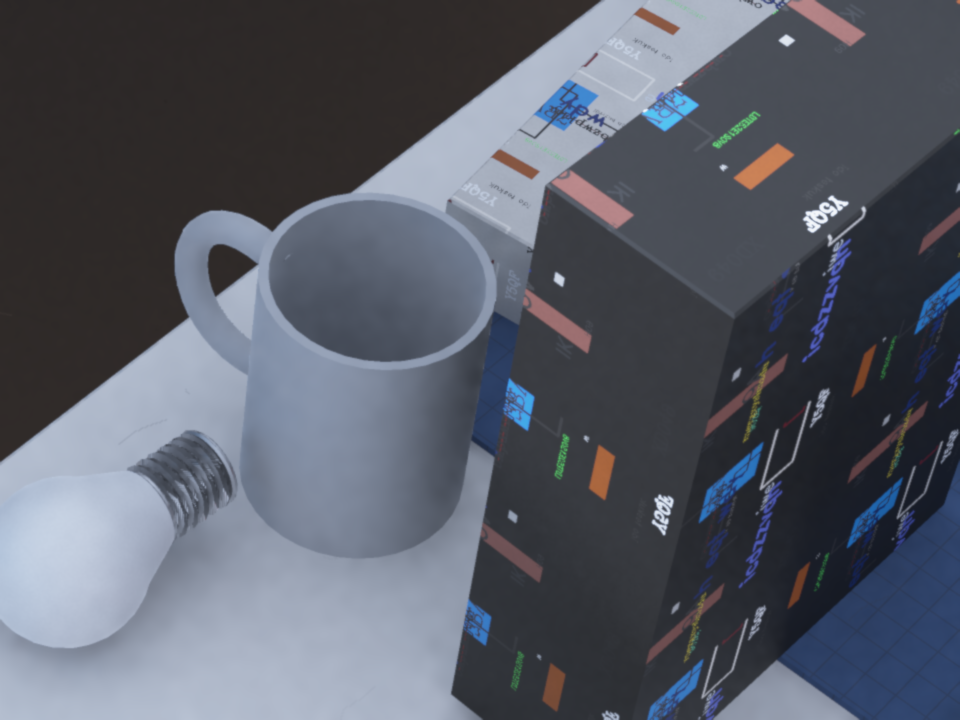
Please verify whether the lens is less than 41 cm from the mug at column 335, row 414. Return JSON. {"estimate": false}
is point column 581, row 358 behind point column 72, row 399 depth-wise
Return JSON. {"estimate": false}
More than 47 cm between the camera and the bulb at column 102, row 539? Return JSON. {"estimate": true}
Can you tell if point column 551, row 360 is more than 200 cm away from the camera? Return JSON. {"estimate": false}
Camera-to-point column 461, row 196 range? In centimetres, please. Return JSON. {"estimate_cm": 108.0}
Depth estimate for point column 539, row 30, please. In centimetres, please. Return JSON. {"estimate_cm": 181.6}
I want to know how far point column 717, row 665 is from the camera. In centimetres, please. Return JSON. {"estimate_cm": 97.4}
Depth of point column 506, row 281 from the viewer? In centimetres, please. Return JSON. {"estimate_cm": 108.7}
